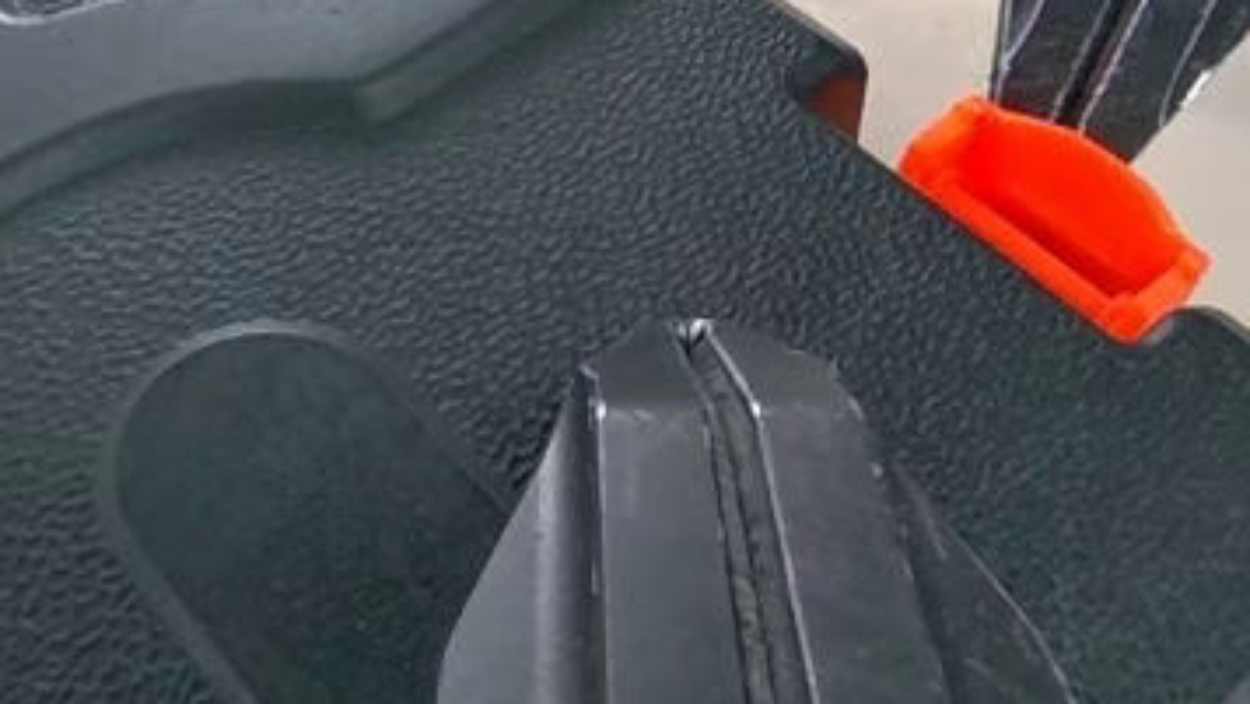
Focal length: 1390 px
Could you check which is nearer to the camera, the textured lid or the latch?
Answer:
The textured lid is in front.
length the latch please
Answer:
Looks like 2.8 cm.
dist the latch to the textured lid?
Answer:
Looks like 8.5 cm.
